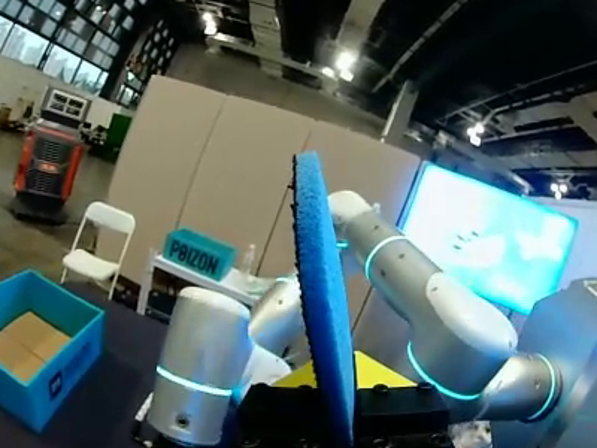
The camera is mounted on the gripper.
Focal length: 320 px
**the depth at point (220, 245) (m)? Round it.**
2.0 m

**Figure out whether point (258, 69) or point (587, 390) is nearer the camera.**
point (587, 390)

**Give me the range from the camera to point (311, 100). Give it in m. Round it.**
6.8 m

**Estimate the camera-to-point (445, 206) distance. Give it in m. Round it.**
1.8 m

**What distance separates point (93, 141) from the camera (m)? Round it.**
4.9 m

